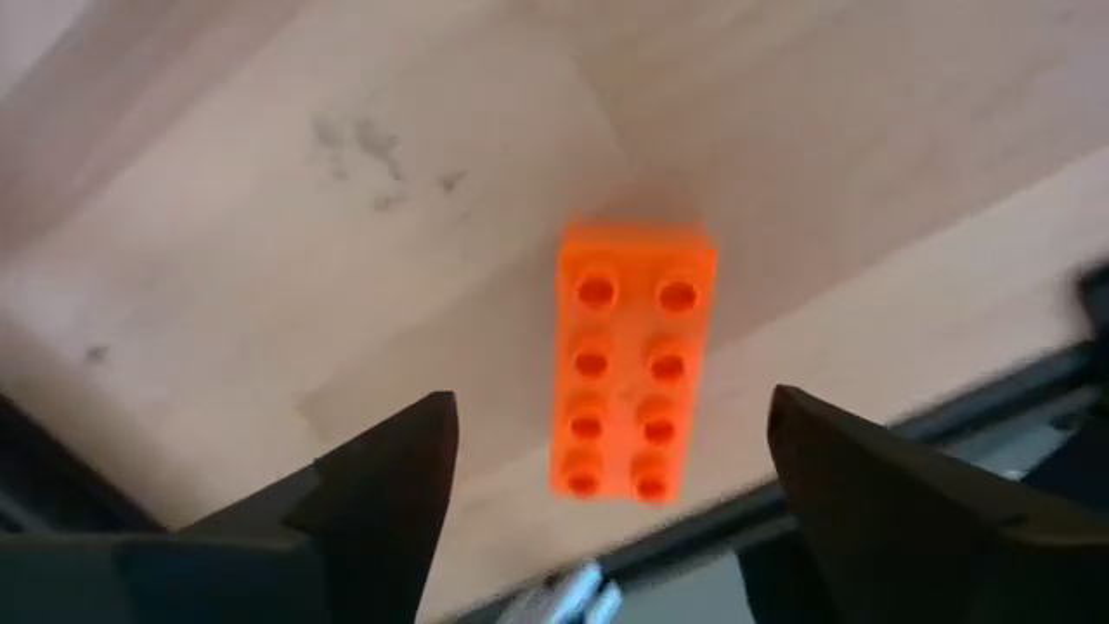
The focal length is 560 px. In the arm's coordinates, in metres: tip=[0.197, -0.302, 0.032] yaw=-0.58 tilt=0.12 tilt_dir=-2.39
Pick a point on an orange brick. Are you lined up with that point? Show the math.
Orange brick: at (636, 382)
Where the gripper would land: (605, 343)
Gap right in the picture ≈ 0.009 m
Gap up in the picture ≈ -0.011 m
Picture right, in the arm's axes = (cos(yaw), sin(yaw)) = (cos(-0.58), sin(-0.58)) = (0.836, -0.548)
Picture up, in the arm's axes = (-sin(yaw), cos(yaw)) = (0.548, 0.836)
Move = gap right × picture right + gap up × picture up = 0.009 × (0.836, -0.548) + (-0.011) × (0.548, 0.836) = (0.001, -0.014) m
New position = tip + move = (0.197, -0.302) + (0.001, -0.014) = (0.198, -0.316) m
Length of the move = √(0.001² + (-0.014)²) = 0.014 m
Lined up (within 0.02 m)? 0.014 < 0.02, so yes
